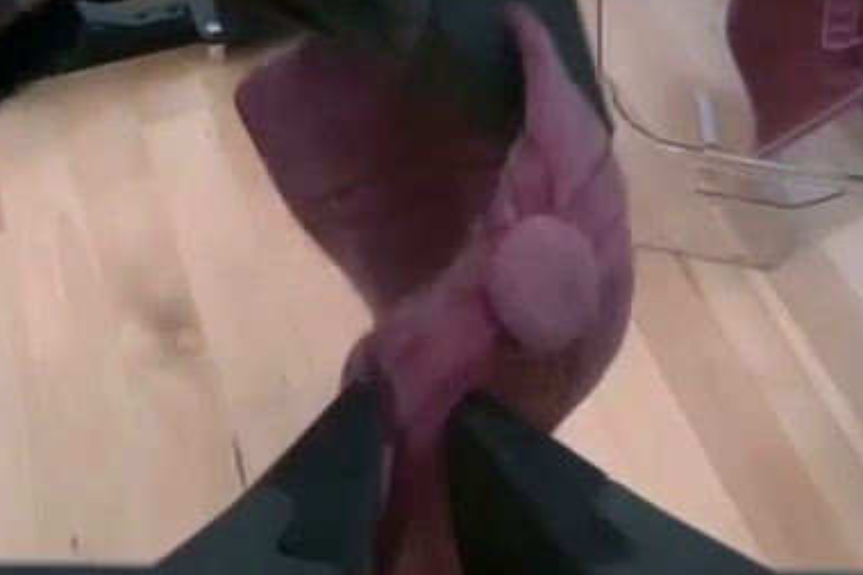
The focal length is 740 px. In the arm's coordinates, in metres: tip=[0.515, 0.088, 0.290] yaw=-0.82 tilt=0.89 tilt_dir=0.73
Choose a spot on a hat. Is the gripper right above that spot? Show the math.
Hat: at (409, 430)
Where the gripper would land: (411, 434)
Gap right in the image ≈ -0.001 m
Gap up in the image ≈ -0.001 m
Image right, in the arm's axes = (cos(yaw), sin(yaw)) = (cos(-0.82), sin(-0.82)) = (0.682, -0.731)
Image up, in the arm's axes = (-sin(yaw), cos(yaw)) = (0.731, 0.682)
Move = gap right × image right + gap up × image up = -0.001 × (0.682, -0.731) + (-0.001) × (0.731, 0.682) = (-0.001, 0.000) m
Target = tip + move = (0.515, 0.088) + (-0.001, 0.000) = (0.514, 0.088) m
Distance to move = √((-0.001)² + 0.000²) = 0.001 m
Lined up (within 0.02 m)? 0.001 < 0.02, so yes
